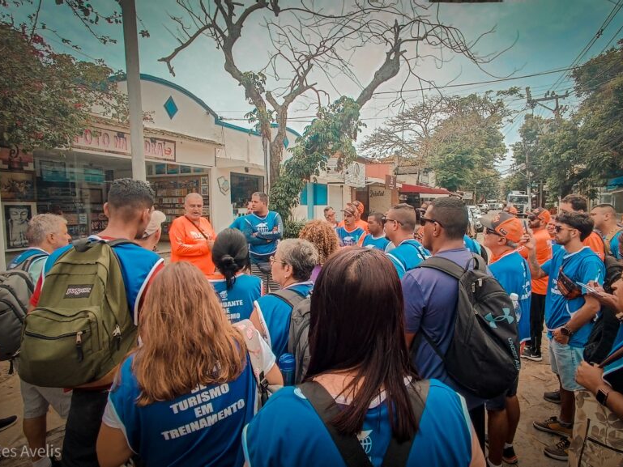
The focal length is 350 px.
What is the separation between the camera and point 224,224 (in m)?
11.7

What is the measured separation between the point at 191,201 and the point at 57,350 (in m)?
3.15

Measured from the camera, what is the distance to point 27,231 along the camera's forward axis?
3392 millimetres

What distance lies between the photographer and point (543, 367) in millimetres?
4275

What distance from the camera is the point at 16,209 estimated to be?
8.21 metres

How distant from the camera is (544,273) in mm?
3906

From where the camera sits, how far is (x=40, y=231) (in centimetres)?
338

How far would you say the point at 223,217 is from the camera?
11.8 metres

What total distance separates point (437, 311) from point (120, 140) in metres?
8.92

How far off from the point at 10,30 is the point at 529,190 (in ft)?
104

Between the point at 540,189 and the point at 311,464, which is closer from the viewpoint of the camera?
the point at 311,464

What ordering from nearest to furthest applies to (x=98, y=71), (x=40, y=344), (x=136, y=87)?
(x=40, y=344) < (x=136, y=87) < (x=98, y=71)

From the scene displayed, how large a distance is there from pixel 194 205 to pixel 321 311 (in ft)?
13.2

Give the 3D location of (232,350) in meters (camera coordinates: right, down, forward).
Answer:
(-0.31, 0.48, 1.46)

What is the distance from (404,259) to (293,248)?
4.35ft

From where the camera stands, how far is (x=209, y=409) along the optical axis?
55.3 inches

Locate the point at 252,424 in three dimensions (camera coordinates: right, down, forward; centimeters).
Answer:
(-15, 50, 93)

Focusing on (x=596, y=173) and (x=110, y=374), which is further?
(x=596, y=173)

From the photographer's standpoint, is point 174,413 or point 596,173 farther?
point 596,173

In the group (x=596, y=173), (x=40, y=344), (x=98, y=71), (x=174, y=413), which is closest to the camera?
(x=174, y=413)

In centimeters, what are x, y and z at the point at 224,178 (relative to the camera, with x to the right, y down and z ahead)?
(-283, -183, 1186)

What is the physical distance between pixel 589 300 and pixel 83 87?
8.71 m

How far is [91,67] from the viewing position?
701cm
